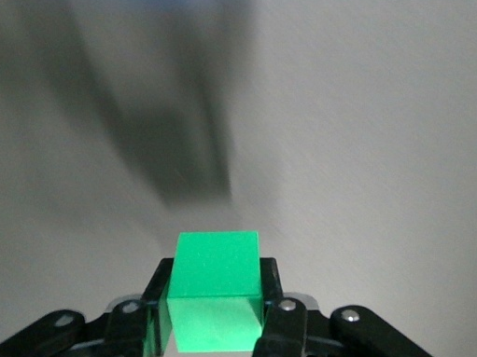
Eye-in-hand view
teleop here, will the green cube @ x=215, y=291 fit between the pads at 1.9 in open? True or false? True
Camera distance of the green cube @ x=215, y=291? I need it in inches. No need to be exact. Approximately 5 in
